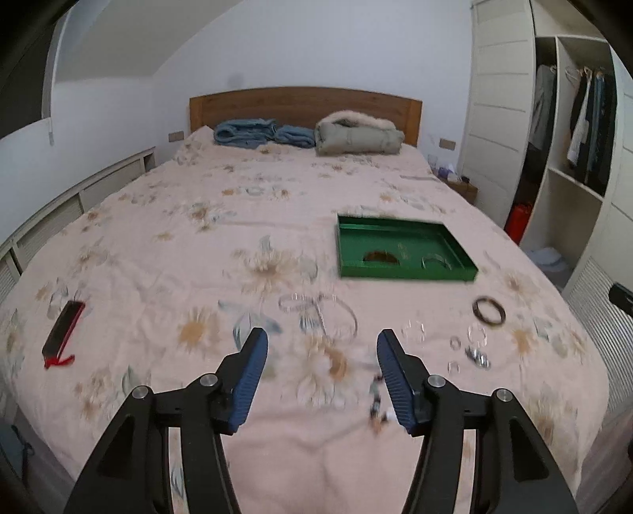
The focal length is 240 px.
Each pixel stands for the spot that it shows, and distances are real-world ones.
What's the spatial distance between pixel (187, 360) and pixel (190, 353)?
1.3 centimetres
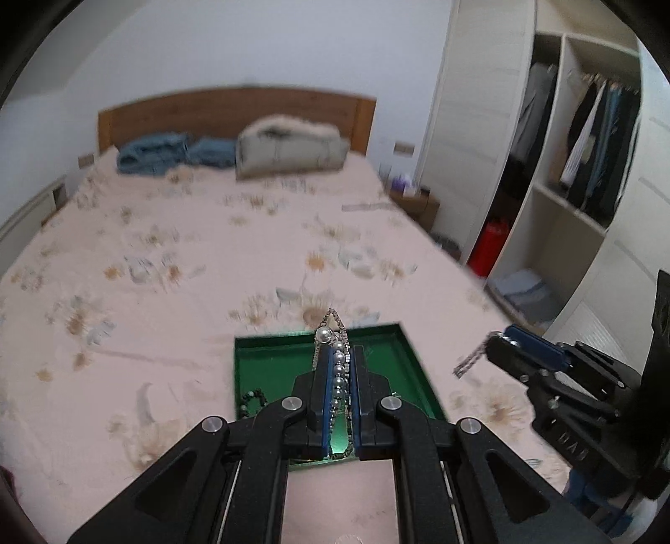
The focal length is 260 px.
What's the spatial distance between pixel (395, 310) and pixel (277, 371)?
28.5 centimetres
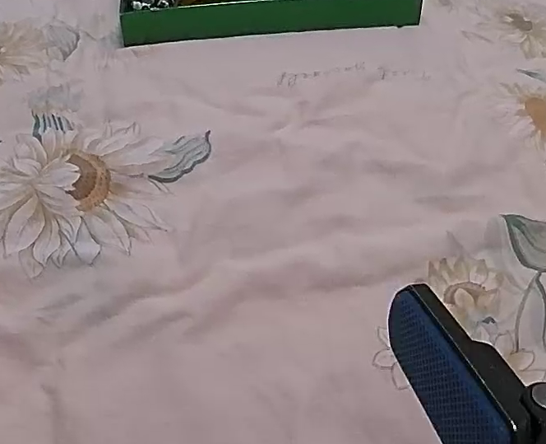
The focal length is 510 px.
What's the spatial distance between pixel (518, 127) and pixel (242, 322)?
26.4 centimetres
